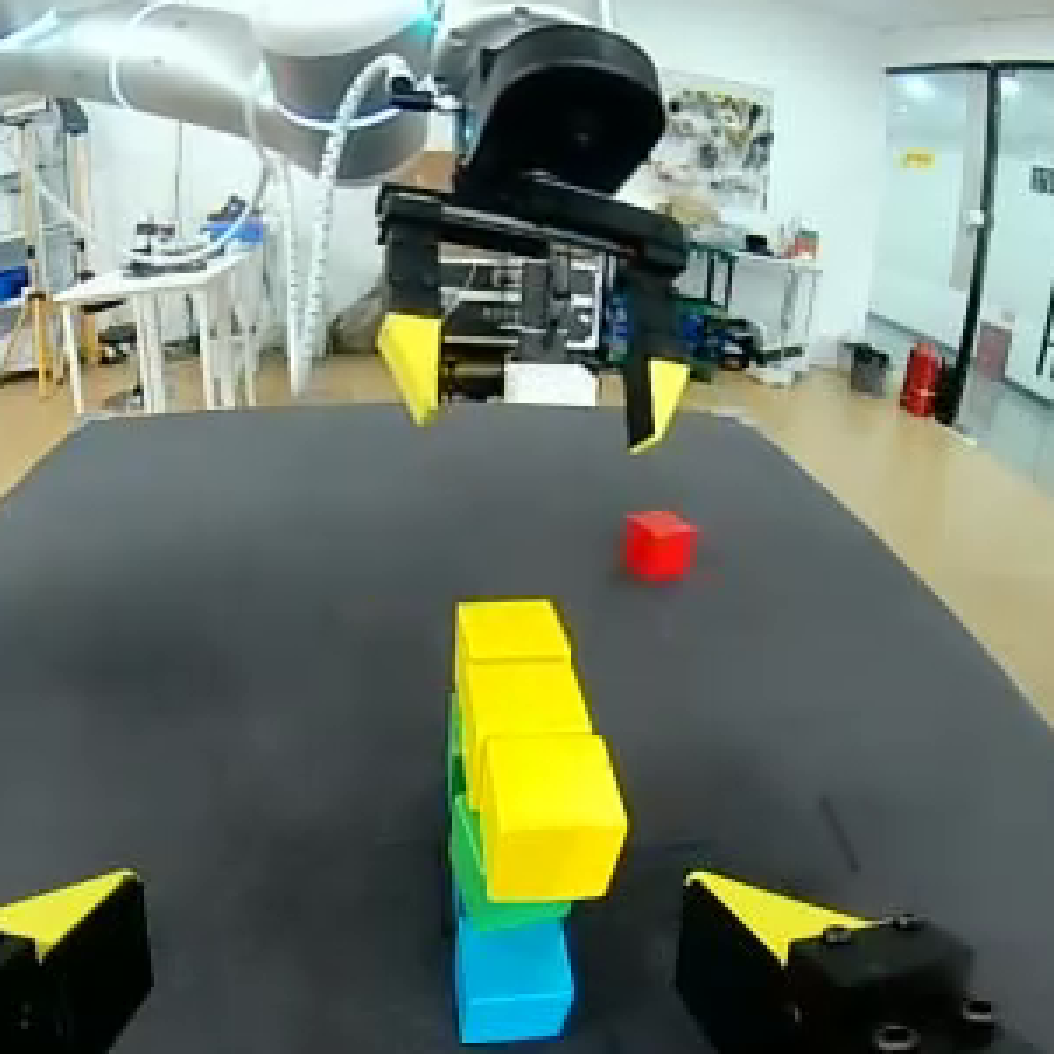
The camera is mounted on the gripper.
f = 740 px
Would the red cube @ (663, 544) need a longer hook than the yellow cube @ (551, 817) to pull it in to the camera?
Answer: yes
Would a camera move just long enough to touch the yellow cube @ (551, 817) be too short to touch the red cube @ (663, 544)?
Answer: yes
